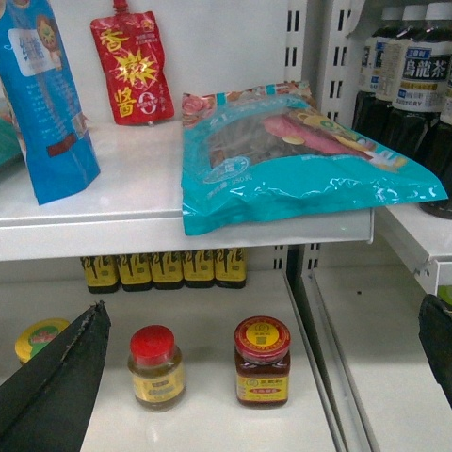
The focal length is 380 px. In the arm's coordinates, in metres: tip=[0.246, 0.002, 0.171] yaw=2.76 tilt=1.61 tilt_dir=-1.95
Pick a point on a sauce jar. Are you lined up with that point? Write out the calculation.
Sauce jar: at (262, 362)
Where the gripper would land if it went straight down: below the image
Offset right in the image ≈ 0.030 m
Offset up in the image ≈ 0.251 m
Image right, in the arm's axes = (cos(yaw), sin(yaw)) = (cos(2.76), sin(2.76)) = (-0.928, 0.372)
Image up, in the arm's axes = (-sin(yaw), cos(yaw)) = (-0.372, -0.928)
Move = offset right × image right + offset up × image up = 0.030 × (-0.928, 0.372) + 0.251 × (-0.372, -0.928) = (-0.121, -0.222) m
Goal = tip + move = (0.246, 0.002) + (-0.121, -0.222) = (0.125, -0.220) m
Distance to move = √((-0.121)² + (-0.222)²) = 0.253 m
Lined up (within 0.02 m)? 0.253 ≥ 0.02, so no
